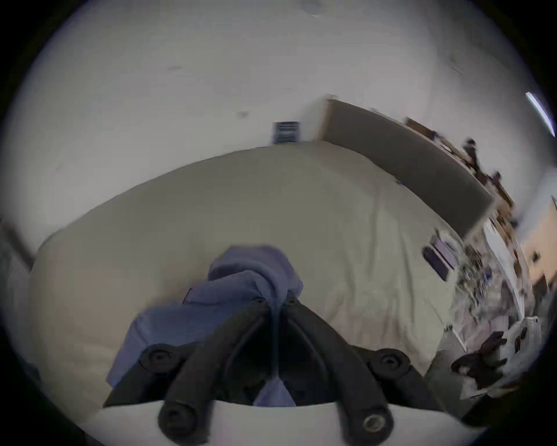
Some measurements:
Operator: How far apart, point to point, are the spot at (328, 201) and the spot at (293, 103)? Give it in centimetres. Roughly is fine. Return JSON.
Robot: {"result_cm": 72}
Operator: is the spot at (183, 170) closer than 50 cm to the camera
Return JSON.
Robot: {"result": false}
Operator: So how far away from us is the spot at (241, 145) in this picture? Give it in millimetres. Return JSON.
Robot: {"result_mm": 841}
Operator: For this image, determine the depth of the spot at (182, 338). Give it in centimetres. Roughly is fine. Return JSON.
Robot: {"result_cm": 21}
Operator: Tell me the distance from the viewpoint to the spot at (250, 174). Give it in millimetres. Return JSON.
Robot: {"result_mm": 631}
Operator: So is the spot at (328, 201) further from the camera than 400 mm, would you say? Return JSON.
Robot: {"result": true}
